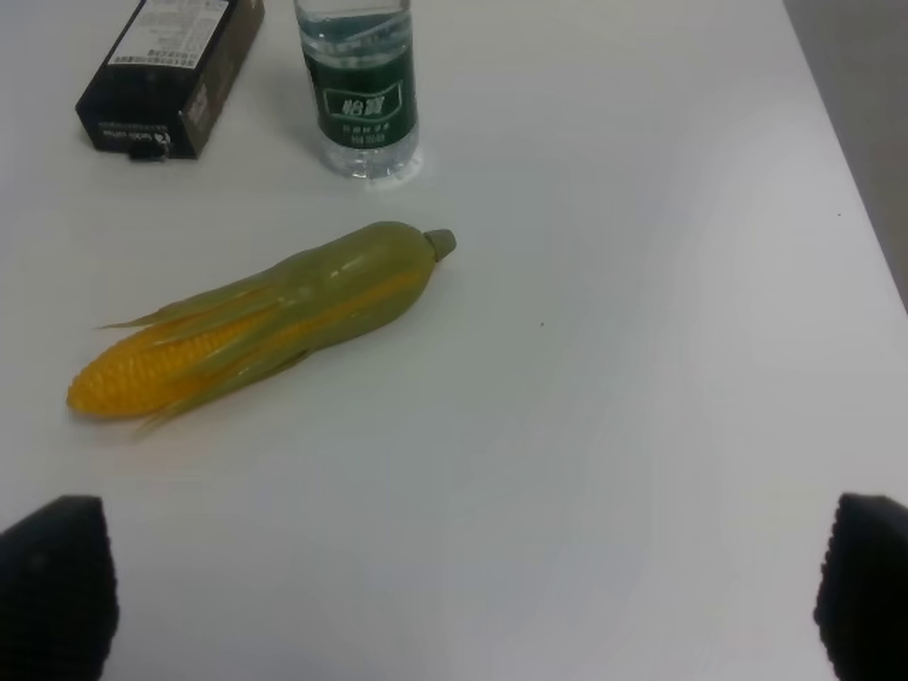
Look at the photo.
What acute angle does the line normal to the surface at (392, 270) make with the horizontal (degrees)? 41 degrees
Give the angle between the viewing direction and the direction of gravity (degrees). 36 degrees
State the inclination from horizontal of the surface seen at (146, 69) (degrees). 3 degrees
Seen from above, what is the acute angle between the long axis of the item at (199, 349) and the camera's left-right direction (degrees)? 27 degrees
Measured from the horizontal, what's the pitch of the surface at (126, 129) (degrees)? 90 degrees
